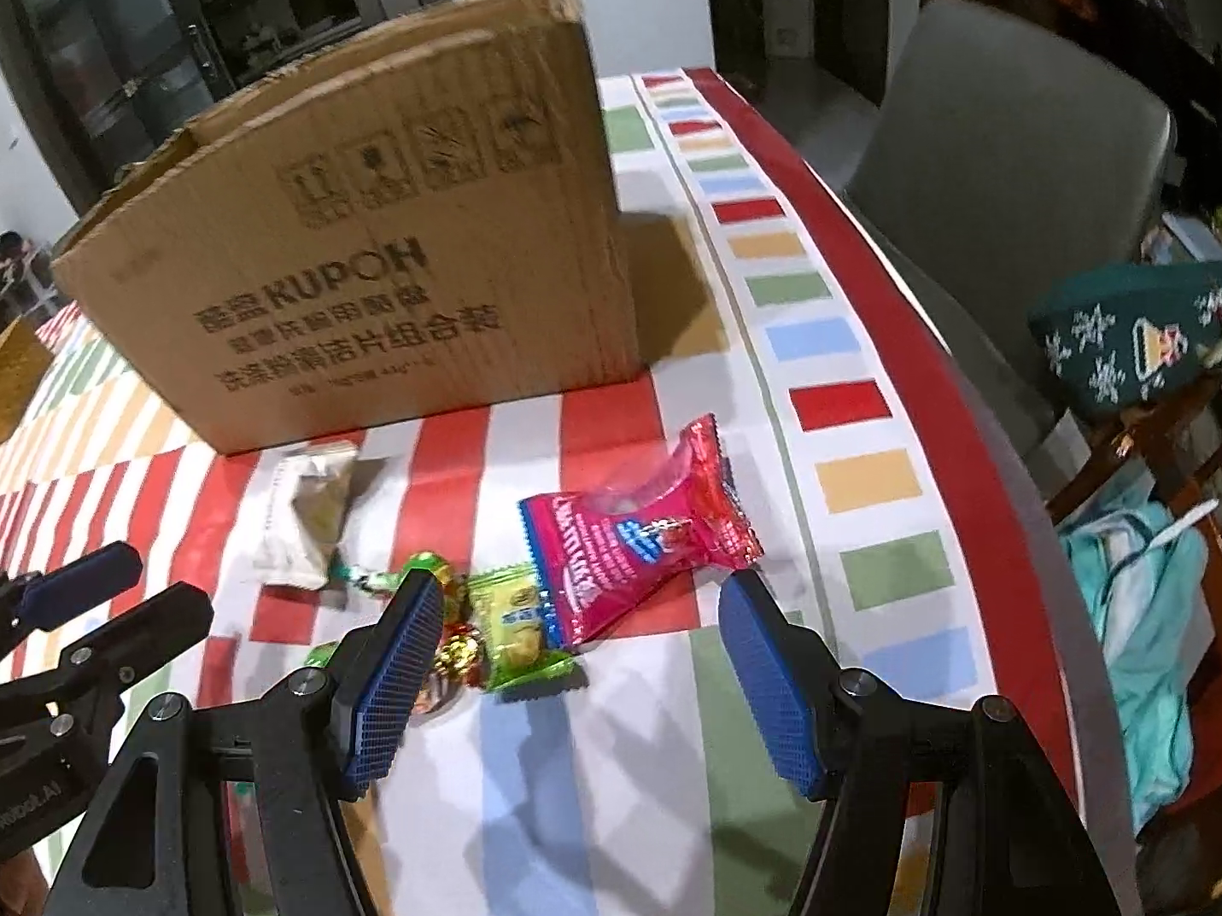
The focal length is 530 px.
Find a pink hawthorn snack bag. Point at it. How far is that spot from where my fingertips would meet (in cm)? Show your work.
Where the fingertips would meet: at (585, 580), depth ≈ 12.9 cm
Pink hawthorn snack bag: at (605, 550), depth ≈ 15.5 cm
Ahead = object depth - fingertip depth = 15.5 - 12.9 = 2.6 cm
Right of the fingertips ≈ 0.6 cm
Down from the fingertips ≈ -0.2 cm
Total distance = sqrt(ahead^2 + right^2 + down^2) = sqrt(2.6^2 + 0.6^2 + (-0.2)^2) = 2.7 cm
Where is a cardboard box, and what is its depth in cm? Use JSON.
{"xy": [386, 234], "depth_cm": 14.9}
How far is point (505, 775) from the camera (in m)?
0.141
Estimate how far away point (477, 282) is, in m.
0.169
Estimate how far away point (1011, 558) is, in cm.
14.3
